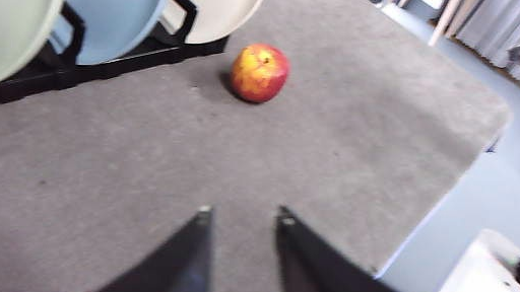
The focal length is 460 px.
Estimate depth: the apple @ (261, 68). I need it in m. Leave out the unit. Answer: 0.563
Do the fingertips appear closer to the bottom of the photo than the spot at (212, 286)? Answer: no
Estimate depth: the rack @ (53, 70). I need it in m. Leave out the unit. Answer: 0.477
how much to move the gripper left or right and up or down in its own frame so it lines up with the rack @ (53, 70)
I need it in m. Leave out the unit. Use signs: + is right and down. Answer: (-0.198, 0.038)
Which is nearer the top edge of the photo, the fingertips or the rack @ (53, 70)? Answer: the rack @ (53, 70)
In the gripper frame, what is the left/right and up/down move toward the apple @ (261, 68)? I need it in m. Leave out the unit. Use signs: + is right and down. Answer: (0.020, 0.055)
